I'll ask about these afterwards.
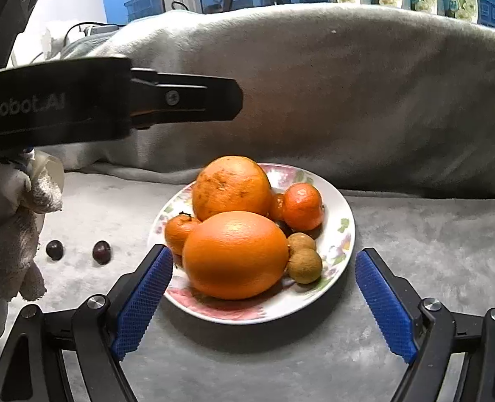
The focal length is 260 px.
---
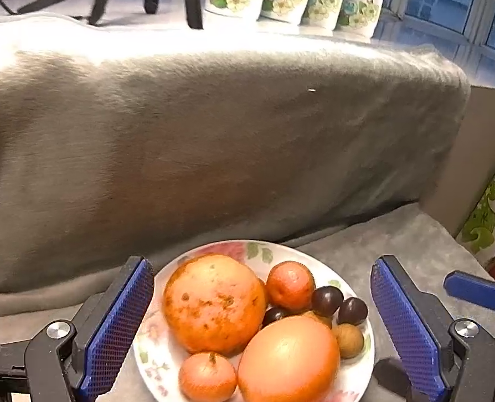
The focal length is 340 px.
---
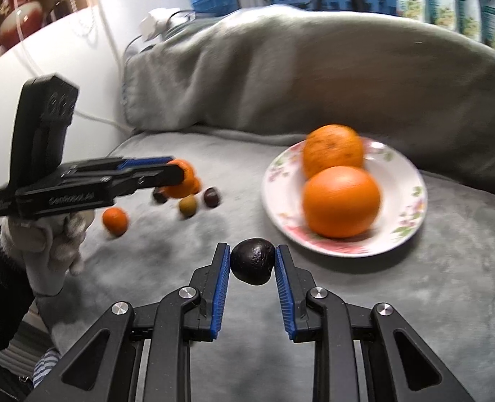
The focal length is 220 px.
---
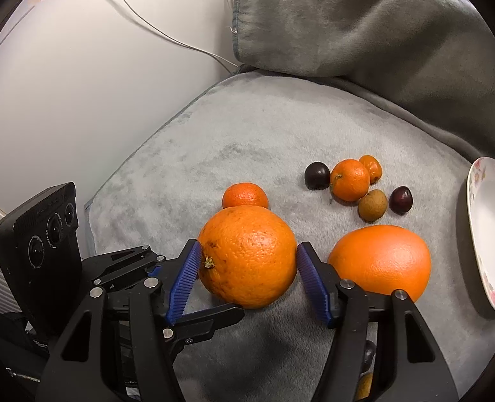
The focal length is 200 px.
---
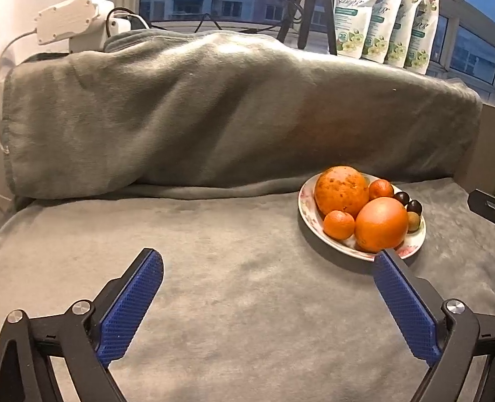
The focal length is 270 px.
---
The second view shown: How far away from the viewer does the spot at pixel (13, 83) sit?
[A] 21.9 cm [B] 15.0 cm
[B] 15.0 cm
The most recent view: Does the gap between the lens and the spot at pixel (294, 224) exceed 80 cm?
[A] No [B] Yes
[A] No
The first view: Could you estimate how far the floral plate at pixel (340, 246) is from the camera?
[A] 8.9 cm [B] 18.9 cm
[B] 18.9 cm
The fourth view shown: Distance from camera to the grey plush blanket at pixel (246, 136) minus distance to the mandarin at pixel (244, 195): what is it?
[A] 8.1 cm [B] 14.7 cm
[A] 8.1 cm
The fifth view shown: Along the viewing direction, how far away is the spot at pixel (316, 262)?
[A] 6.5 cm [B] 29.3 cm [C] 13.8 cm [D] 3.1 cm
[B] 29.3 cm
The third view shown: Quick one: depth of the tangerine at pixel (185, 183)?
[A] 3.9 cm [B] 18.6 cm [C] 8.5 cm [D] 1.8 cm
[B] 18.6 cm
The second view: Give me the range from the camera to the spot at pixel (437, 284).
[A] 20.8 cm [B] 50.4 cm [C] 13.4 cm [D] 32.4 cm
[D] 32.4 cm
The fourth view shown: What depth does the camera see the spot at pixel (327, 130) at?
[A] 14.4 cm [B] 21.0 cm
[B] 21.0 cm
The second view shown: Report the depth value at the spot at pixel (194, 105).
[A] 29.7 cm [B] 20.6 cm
[B] 20.6 cm
